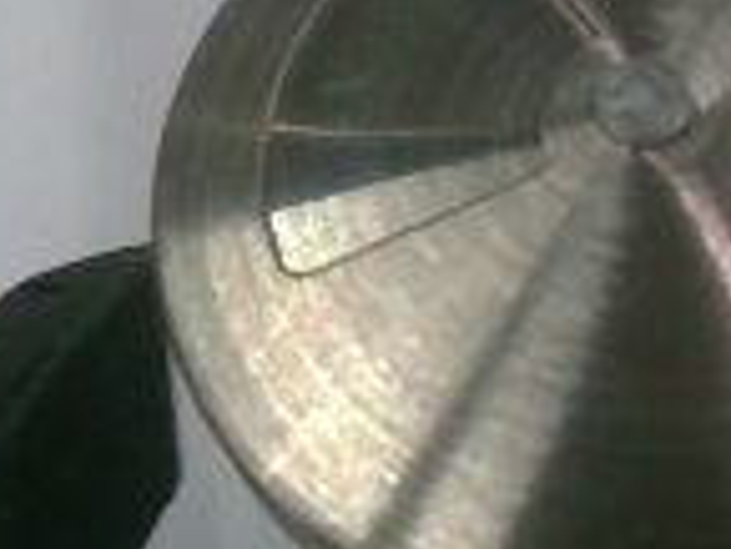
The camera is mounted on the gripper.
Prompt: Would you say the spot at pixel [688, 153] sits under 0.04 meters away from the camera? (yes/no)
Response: no

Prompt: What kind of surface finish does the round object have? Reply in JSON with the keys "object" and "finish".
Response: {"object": "round object", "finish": "brushed, shiny metal with fine circular lines"}

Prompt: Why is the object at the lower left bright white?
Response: It isn't white; it's very dark, almost black.

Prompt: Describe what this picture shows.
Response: A close-up of a round, shiny metal object with a small round piece at its center and a wedge-shaped outline on its face, with a dark object to the left against a pale grey background.

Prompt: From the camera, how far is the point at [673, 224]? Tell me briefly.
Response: About 0.071 meters from the camera.

